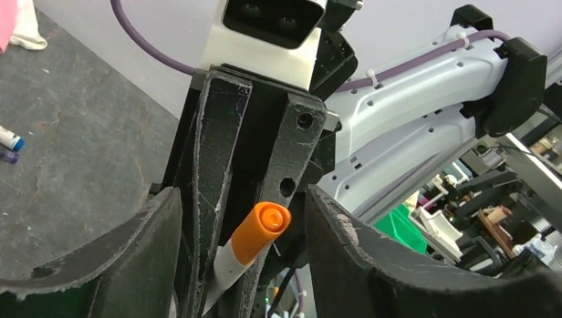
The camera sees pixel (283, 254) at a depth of 18.5 inches.
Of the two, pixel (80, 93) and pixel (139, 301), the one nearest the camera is pixel (139, 301).
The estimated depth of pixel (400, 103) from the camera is 14.4 inches.
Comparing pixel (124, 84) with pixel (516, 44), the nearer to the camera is pixel (516, 44).
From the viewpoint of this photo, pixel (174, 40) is 27.0 inches away.
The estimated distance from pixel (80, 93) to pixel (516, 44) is 21.0 inches.
